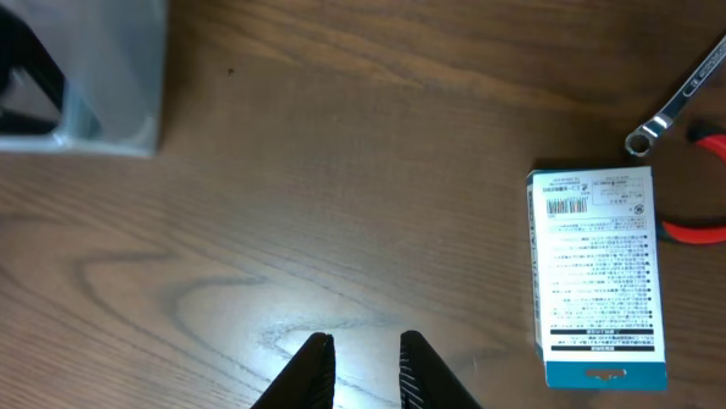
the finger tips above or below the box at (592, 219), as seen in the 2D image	Below.
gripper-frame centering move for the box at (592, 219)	15.7 cm to the right / 4.0 cm down.
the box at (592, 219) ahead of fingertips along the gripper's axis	17.2 cm.
